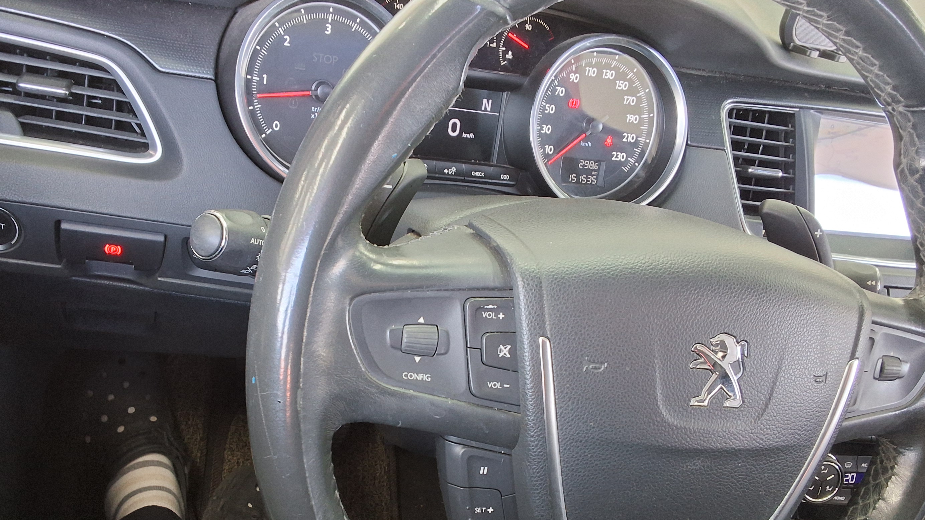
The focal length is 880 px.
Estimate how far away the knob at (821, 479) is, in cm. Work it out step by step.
Edges: (835, 458), (807, 501)
Actual size ≈ 4.3 cm
Apparent size = √((835 − 807)² + (501 − 458)²) = 51 px
Depth = focal length × actual size / apparent size = 880 × 4.3 / 51 = 74.2 cm
